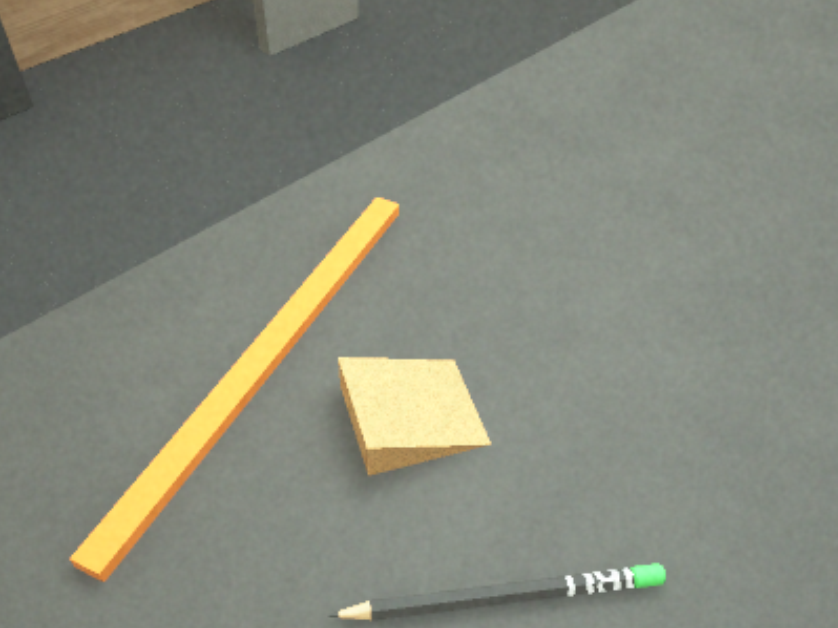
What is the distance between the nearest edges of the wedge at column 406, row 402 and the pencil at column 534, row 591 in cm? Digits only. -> 5.4
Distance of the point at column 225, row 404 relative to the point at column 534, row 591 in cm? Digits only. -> 14.7
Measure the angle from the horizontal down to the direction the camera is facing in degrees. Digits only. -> 47
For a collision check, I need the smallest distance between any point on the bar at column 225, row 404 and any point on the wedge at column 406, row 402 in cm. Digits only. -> 3.1
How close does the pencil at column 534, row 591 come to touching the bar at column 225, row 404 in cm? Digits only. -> 8.0
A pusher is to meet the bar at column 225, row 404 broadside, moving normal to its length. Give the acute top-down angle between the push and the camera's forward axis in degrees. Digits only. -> 64
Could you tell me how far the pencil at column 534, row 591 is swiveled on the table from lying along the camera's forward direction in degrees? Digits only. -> 81
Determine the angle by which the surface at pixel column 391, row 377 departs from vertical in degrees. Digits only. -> 70
